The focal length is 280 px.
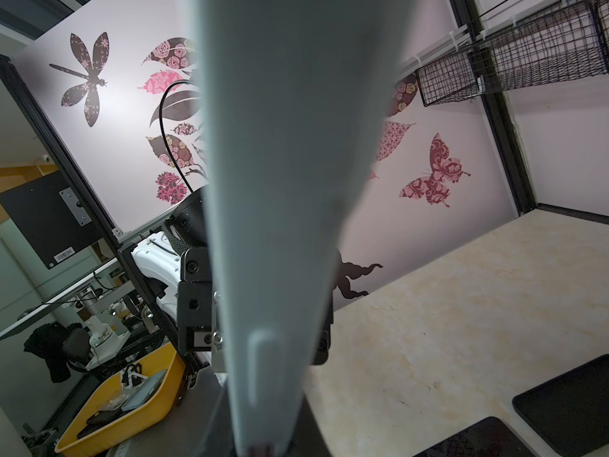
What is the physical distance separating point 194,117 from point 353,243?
53.9 cm

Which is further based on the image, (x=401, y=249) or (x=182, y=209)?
(x=401, y=249)

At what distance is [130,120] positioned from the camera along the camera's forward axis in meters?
0.634

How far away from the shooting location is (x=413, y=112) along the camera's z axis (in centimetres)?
75.4

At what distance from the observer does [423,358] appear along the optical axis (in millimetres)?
555

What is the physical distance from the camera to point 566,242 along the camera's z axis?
0.656 meters

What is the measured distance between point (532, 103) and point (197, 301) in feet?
2.815

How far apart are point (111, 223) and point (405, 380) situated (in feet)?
2.513

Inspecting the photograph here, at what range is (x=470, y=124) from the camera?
0.787 meters

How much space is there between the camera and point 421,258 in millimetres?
858

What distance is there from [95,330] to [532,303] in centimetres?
145.0

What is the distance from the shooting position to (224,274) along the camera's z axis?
4.8 cm

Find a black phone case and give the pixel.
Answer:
(593, 401)

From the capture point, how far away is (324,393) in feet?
1.877

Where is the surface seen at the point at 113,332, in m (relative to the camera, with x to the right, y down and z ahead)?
(-0.874, 0.445, 1.151)

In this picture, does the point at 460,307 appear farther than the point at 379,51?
Yes

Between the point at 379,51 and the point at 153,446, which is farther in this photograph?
the point at 153,446

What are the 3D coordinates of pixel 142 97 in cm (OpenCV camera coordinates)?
(-41.2, -31.1, 62.7)
